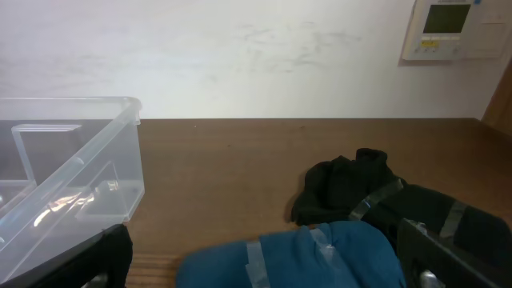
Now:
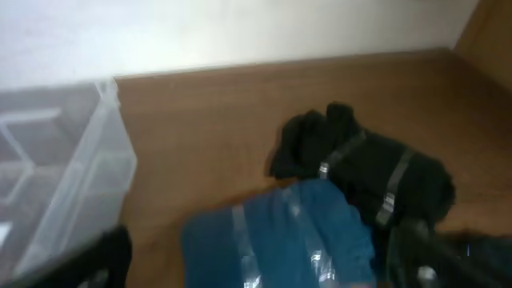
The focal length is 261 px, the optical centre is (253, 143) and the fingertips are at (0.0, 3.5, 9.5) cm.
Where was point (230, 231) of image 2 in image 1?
[242, 266]
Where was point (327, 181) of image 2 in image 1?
[364, 222]
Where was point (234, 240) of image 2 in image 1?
[246, 276]
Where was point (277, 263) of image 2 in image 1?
out of view
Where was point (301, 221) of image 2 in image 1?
[333, 264]
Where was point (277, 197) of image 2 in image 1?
[302, 234]
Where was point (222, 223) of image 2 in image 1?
[232, 257]
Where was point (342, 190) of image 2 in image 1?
[384, 233]
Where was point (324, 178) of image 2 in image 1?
[359, 221]
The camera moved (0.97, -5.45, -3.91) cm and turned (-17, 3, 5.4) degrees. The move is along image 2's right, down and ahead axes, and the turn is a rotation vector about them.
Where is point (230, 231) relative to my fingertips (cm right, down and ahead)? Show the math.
In image 1: (242, 266)
Lens distortion: small
Without the rotation = (242, 266) rotated by (17, -3, -5.4) degrees = (237, 182)
Shift in y = 182 - 231 = -49 px
Pixels from centre = 182 - 143 = 39 px
Depth = (focal length * move down - pixels from centre * move ahead) / shift = (261 * (-5.45) - 39 * (-3.91)) / (-49) = (-1422.45 - (-152.49)) / (-49) = -1269.96 / (-49) = 25.9 cm
Right of the camera = (x - centre x) * depth / focal length = (230 - 253) * 25.9 / 261 = -2.3 cm
Down from the camera = (y - centre y) * depth / focal length = (231 - 143) * 25.9 / 261 = 8.7 cm
Offset = (right, down, depth) - fingertips = (-2.3, 8.7, 25.9) - (0.0, 3.5, 9.5) = (-2.3, 5.2, 16.4) cm
Would closing now pinch that exact spot? no
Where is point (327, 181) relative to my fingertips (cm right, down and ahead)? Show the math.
In image 1: (364, 222)
Lens distortion: small
Without the rotation = (364, 222) rotated by (17, -3, -5.4) degrees = (347, 132)
Shift in y = 132 - 181 = -49 px
Pixels from centre = 132 - 143 = -11 px
Depth = (focal length * move down - pixels from centre * move ahead) / shift = (261 * (-5.45) - (-11) * (-3.91)) / (-49) = (-1422.45 - 43.01) / (-49) = -1465.46 / (-49) = 29.9 cm
Right of the camera = (x - centre x) * depth / focal length = (327 - 253) * 29.9 / 261 = 8.5 cm
Down from the camera = (y - centre y) * depth / focal length = (181 - 143) * 29.9 / 261 = 4.4 cm
Offset = (right, down, depth) - fingertips = (8.5, 4.4, 29.9) - (0.0, 3.5, 9.5) = (8.5, 0.9, 20.4) cm
Would closing now pinch that exact spot? no
